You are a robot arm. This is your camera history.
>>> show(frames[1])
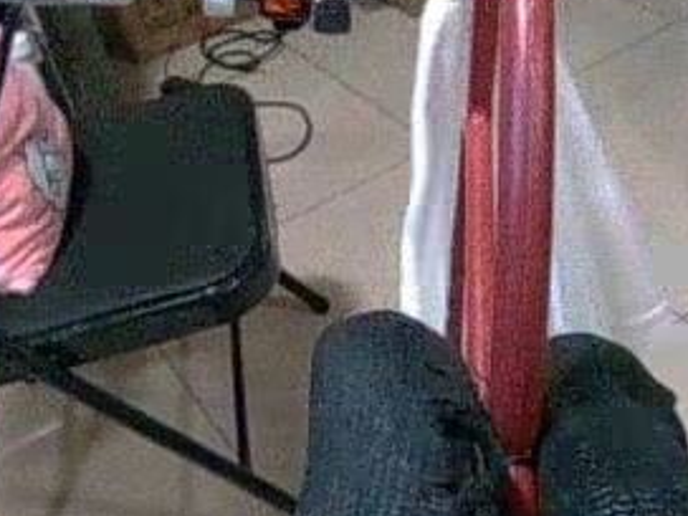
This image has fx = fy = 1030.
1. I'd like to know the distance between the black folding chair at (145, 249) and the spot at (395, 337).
Approximately 84.1 centimetres
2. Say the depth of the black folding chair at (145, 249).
Approximately 91.1 centimetres
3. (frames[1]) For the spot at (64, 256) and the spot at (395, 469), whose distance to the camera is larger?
The spot at (64, 256)
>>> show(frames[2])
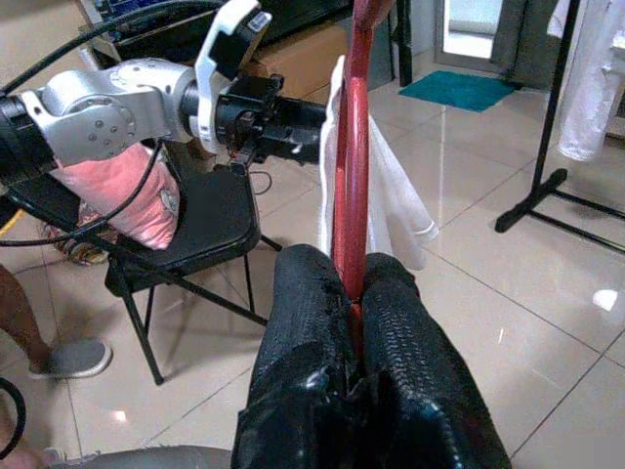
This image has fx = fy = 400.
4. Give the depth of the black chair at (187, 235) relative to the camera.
Approximately 89.5 centimetres
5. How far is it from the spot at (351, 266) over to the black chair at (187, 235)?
Approximately 86.7 centimetres
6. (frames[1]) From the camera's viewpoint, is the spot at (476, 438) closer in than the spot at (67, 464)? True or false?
True
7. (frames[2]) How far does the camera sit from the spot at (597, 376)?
Approximately 83.5 centimetres
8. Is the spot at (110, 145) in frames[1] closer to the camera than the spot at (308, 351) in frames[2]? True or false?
False
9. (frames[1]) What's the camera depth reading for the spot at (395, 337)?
Approximately 9.0 centimetres
